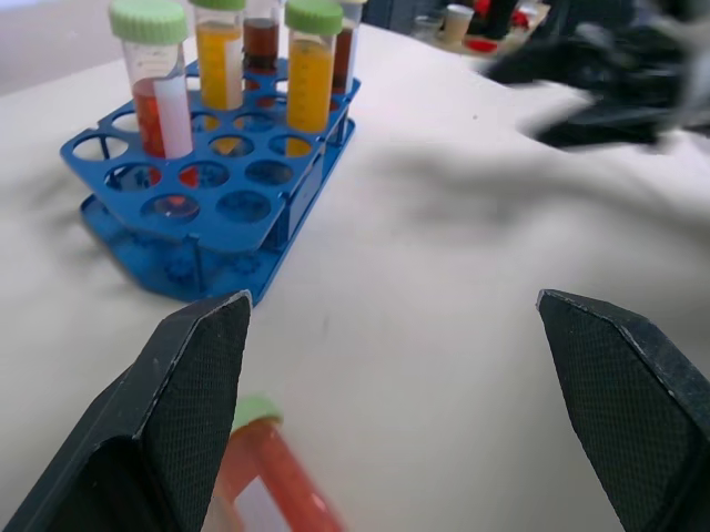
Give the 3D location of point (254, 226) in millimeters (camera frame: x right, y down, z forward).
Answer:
(-50, -20, 217)

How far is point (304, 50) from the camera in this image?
26.1cm

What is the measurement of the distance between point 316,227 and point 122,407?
234mm

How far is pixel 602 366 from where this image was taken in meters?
0.077

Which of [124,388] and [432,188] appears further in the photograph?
[432,188]

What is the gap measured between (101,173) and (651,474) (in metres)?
0.260

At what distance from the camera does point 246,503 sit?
6.19 inches

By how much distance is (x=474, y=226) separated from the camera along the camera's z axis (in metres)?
0.308

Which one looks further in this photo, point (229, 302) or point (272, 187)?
point (272, 187)

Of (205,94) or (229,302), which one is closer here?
(229,302)

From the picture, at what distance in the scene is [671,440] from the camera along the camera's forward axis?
6.1cm

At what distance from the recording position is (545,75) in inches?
11.95

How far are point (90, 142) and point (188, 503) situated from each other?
25.1cm

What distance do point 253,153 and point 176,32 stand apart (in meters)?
0.076

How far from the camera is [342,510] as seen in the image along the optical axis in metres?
0.160

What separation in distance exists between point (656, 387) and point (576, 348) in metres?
0.022

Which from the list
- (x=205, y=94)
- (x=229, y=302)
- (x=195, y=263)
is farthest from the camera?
(x=205, y=94)

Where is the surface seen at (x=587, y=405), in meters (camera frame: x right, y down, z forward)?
(0.044, 0.026, 0.081)

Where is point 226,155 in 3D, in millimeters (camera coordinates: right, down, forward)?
(-83, -72, 279)

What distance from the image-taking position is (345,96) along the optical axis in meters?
0.343

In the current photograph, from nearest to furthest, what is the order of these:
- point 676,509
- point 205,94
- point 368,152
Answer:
point 676,509
point 205,94
point 368,152

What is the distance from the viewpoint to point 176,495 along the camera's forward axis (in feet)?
0.208

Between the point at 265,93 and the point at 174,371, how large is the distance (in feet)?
0.978
